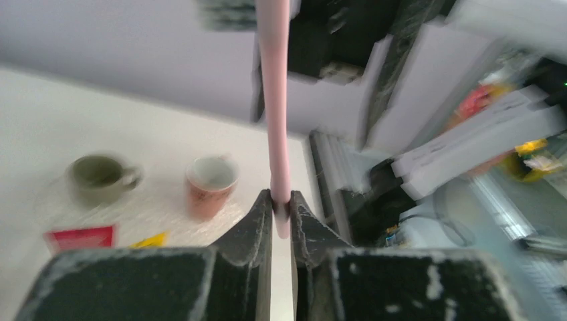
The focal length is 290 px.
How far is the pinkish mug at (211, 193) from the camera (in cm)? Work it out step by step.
Physical size ≈ 9.4 cm
Edges: (211, 156), (211, 218)
Apparent size = 218 − 156 = 62 px
Depth = focal length × physical size / apparent size = 290 × 9.4 / 62 = 44.0 cm
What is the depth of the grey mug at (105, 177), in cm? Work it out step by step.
Physical size ≈ 6.7 cm
Edges: (105, 155), (105, 202)
Apparent size = 202 − 155 = 47 px
Depth = focal length × physical size / apparent size = 290 × 6.7 / 47 = 41.3 cm
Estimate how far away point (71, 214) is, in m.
0.38
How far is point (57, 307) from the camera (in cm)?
3.1
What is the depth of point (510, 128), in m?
0.37
